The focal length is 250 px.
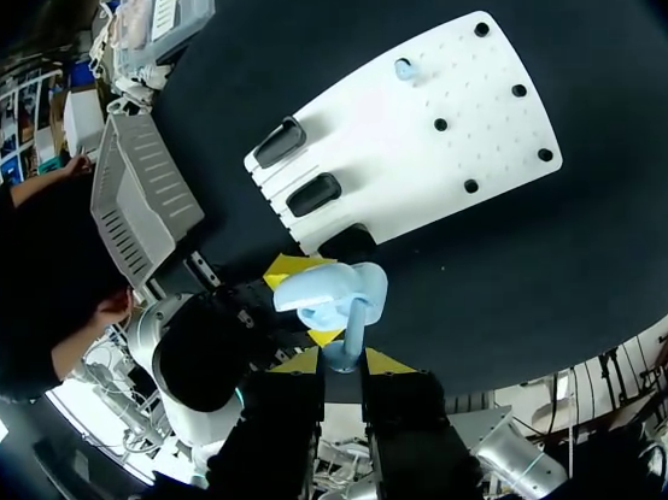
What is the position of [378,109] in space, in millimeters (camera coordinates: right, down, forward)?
(37, -123, 195)

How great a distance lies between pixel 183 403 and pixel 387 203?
245mm

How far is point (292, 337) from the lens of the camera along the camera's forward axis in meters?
0.17

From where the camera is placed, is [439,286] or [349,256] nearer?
[349,256]

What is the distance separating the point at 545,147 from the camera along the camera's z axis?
5.96 inches

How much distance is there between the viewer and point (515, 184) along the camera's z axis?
0.595 ft

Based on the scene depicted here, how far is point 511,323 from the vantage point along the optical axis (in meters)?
0.26

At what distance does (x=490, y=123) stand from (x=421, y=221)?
11.5cm

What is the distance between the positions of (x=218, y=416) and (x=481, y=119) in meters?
0.43

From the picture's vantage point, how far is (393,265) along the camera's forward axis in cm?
28.0

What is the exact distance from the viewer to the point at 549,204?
0.18 metres

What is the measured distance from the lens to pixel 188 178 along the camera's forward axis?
0.33 meters

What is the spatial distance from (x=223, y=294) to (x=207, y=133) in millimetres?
229

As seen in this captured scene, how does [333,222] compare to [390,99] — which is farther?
[333,222]

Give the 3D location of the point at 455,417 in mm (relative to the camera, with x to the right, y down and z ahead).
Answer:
(319, 449, 514)

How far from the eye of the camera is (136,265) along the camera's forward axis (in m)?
0.48

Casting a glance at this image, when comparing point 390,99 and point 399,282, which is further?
point 399,282

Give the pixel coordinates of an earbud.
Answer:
[347, 334]

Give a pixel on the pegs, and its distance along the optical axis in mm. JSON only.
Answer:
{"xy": [441, 125], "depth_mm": 176}
